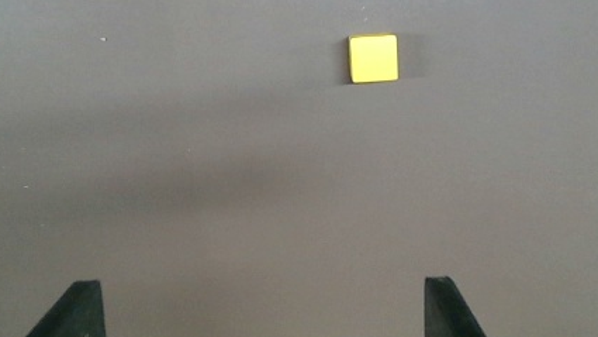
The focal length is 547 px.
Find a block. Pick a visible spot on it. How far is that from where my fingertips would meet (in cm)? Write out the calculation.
Where the fingertips would meet: at (264, 288), depth ~ 16.4 cm
Block: at (375, 58), depth ~ 60.8 cm
Forward = object depth - fingertip depth = 60.8 - 16.4 = 44.4 cm
Right of the fingertips ~ 9.4 cm
Down from the fingertips ~ -9.4 cm
Straight-line distance = sqrt(forward**2 + right**2 + down**2) = sqrt(44.4**2 + 9.4**2 + (-9.4)**2) = 46.3 cm
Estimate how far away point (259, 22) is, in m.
0.65
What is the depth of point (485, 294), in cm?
69.0
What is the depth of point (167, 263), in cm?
70.6
